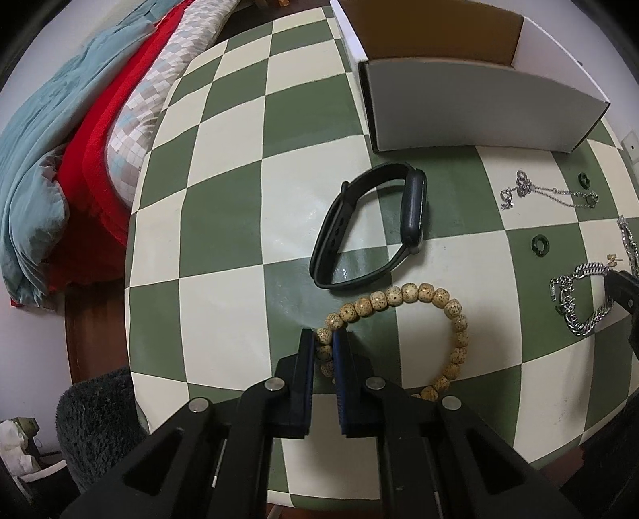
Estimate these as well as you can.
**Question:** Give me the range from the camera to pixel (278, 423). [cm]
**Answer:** 6.0

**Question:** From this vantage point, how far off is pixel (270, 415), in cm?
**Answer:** 6.3

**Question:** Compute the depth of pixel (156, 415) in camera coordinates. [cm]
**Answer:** 14.9

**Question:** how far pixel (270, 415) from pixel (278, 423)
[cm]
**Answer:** 0.4

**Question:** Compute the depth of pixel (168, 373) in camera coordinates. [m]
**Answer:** 0.153

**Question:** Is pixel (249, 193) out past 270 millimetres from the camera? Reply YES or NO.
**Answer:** NO

